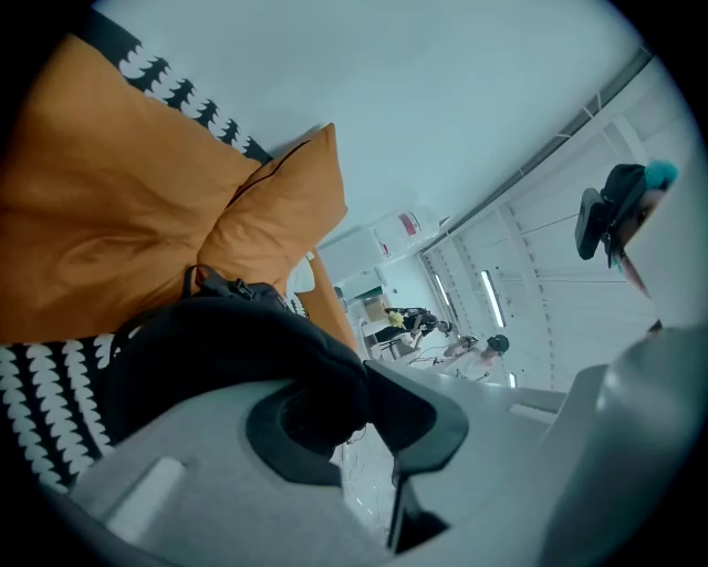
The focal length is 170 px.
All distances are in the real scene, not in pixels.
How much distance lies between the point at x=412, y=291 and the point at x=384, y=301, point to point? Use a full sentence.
A string stretched from the point at x=412, y=291 to the point at x=384, y=301 would measure 1.05 m.
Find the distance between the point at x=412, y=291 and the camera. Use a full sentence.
The distance from the camera to the point at x=412, y=291 is 4.95 m.
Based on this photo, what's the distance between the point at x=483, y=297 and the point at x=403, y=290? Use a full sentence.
The straight-line distance between the point at x=483, y=297 and the point at x=403, y=290 is 2.26 m.
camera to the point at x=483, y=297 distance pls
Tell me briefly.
The point at x=483, y=297 sits 3.32 m from the camera.
